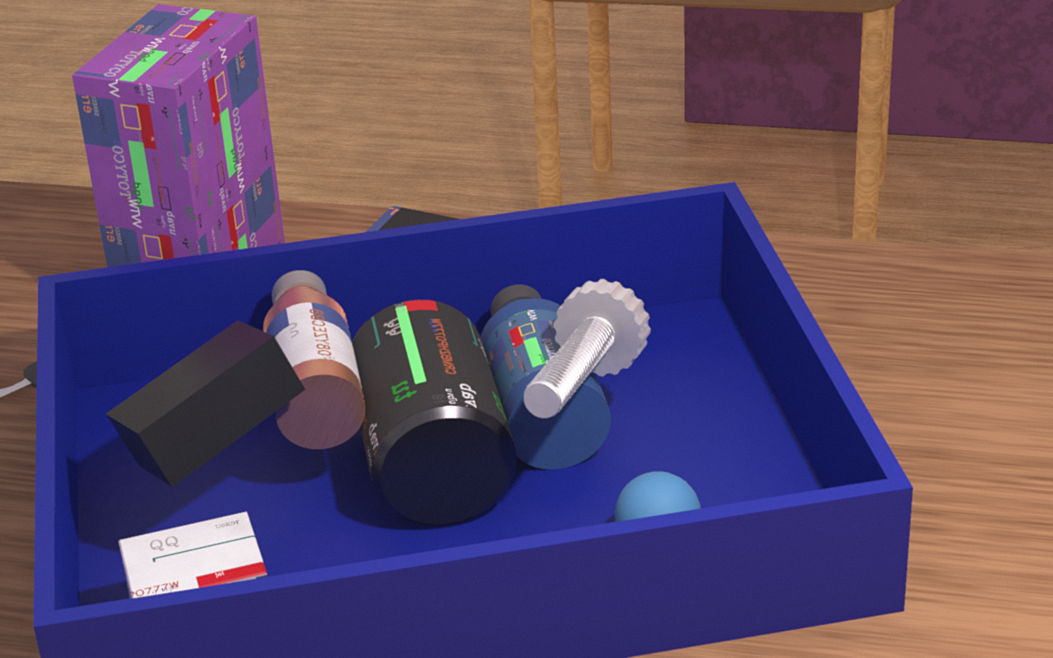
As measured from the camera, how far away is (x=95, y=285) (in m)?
1.142

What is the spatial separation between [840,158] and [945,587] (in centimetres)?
194.6

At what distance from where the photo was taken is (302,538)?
41.43 inches

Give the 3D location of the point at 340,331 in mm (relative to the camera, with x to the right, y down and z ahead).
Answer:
(-98, 2, 1082)

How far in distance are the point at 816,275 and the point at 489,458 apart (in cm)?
30.6

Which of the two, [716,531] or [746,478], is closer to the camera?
[716,531]

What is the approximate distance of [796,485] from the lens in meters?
1.070

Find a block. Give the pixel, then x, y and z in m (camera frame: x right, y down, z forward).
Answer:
(206,402), at (-0.155, 0.036, 0.996)

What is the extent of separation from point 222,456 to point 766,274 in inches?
12.26

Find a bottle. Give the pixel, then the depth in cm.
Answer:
[517, 363], 108.6 cm

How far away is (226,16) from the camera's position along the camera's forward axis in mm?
1190

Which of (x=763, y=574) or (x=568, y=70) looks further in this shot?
(x=568, y=70)

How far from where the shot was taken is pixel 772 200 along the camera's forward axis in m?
2.808

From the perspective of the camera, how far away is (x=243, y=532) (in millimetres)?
983

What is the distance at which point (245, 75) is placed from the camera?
1.190m

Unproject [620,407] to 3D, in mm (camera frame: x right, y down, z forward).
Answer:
(52, 43, 1136)

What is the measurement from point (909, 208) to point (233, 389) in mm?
1899

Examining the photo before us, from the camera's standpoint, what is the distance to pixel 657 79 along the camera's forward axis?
3134 mm
